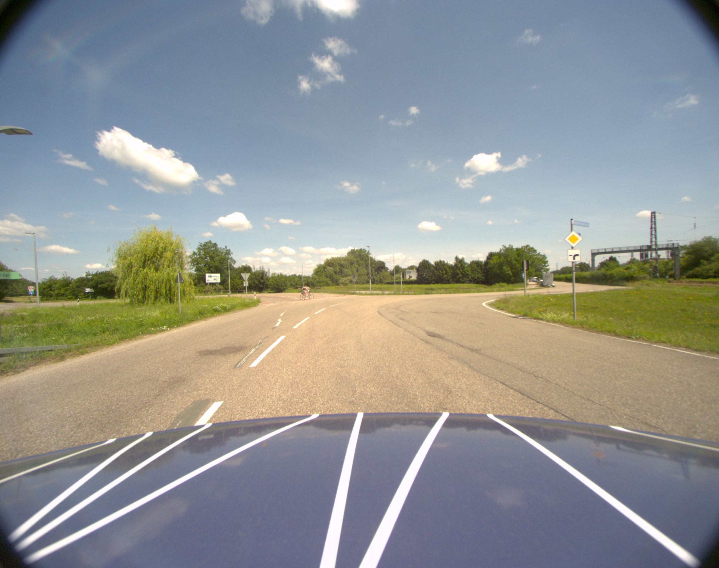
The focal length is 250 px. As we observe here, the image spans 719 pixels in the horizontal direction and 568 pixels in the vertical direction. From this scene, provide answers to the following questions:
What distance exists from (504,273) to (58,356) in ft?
221

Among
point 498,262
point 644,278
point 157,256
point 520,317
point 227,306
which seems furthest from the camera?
point 498,262

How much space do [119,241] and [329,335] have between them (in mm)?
32943

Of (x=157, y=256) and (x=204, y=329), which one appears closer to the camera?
(x=204, y=329)

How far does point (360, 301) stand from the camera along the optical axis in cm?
2162

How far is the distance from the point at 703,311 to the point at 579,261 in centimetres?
861

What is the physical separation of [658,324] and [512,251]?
5581 cm

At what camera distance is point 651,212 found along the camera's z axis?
3650cm

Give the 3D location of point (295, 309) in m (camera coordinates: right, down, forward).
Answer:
(-4.88, 1.66, 18.73)

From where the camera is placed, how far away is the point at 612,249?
70.0 metres

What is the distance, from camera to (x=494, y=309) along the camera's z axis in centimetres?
1311

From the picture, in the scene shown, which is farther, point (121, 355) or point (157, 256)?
point (157, 256)

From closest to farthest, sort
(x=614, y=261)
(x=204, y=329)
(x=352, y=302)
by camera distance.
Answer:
(x=204, y=329), (x=352, y=302), (x=614, y=261)

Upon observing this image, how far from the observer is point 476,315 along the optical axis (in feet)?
35.4

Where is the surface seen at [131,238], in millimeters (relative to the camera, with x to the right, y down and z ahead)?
(-25906, -5454, 28462)

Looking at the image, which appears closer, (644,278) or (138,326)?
(138,326)

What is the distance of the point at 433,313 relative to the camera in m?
11.9

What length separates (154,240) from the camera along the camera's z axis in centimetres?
2828

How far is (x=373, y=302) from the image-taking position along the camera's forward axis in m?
19.3

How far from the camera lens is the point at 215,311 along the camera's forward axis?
16862 mm

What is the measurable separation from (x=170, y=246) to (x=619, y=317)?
128ft

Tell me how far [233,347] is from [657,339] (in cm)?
1070

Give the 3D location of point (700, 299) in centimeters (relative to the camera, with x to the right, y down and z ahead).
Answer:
(2296, 82, 1706)
